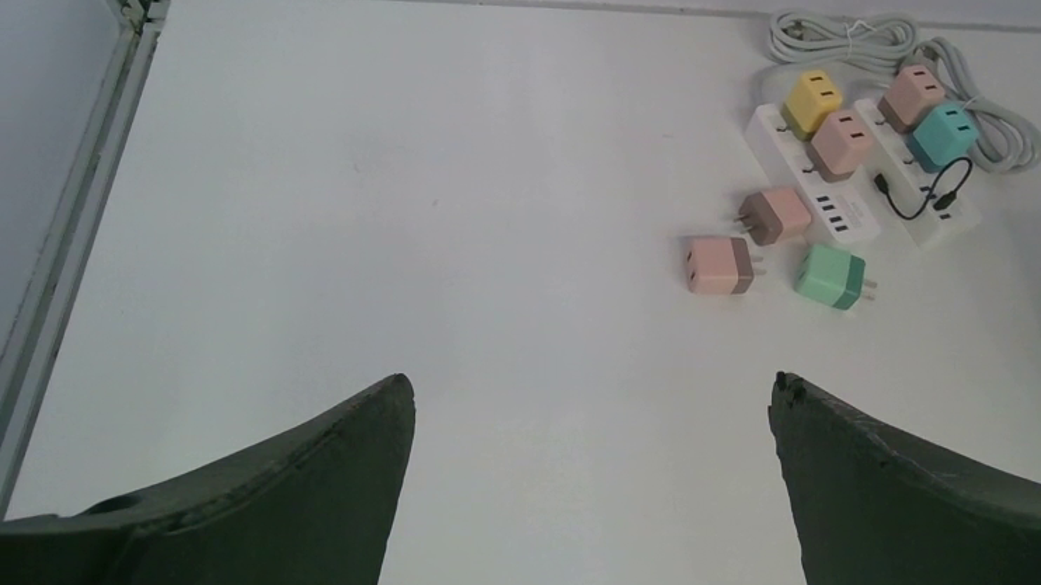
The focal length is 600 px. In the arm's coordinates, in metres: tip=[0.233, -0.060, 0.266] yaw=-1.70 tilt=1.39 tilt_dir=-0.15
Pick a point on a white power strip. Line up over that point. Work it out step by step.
White power strip: at (845, 226)
Spot straight below the gripper: (538, 541)
Error right in the picture: about 0.239 m
Error up in the picture: about 0.245 m
Picture right, in the arm's axes = (cos(yaw), sin(yaw)) = (cos(-1.70), sin(-1.70)) = (-0.129, -0.992)
Picture up, in the arm's axes = (-sin(yaw), cos(yaw)) = (0.992, -0.129)
Move = error right * picture right + error up * picture up = 0.239 * (-0.129, -0.992) + 0.245 * (0.992, -0.129) = (0.212, -0.269) m
Goal = tip + move = (0.233, -0.060) + (0.212, -0.269) = (0.445, -0.329) m
Length of the move = sqrt(0.212^2 + (-0.269)^2) = 0.342 m
Lined up before moving (within 0.02 m)? 0.342 >= 0.02, so no
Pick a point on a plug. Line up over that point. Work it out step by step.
Plug: at (832, 282)
Spot straight below the gripper: (538, 541)
Error right in the picture: about 0.220 m
Error up in the picture: about 0.192 m
Picture right, in the arm's axes = (cos(yaw), sin(yaw)) = (cos(-1.70), sin(-1.70)) = (-0.129, -0.992)
Picture up, in the arm's axes = (-sin(yaw), cos(yaw)) = (0.992, -0.129)
Move = error right * picture right + error up * picture up = 0.220 * (-0.129, -0.992) + 0.192 * (0.992, -0.129) = (0.162, -0.243) m
Goal = tip + move = (0.233, -0.060) + (0.162, -0.243) = (0.395, -0.303) m
Length of the move = sqrt(0.162^2 + (-0.243)^2) = 0.292 m
Lined up before moving (within 0.02 m)? 0.292 >= 0.02, so no
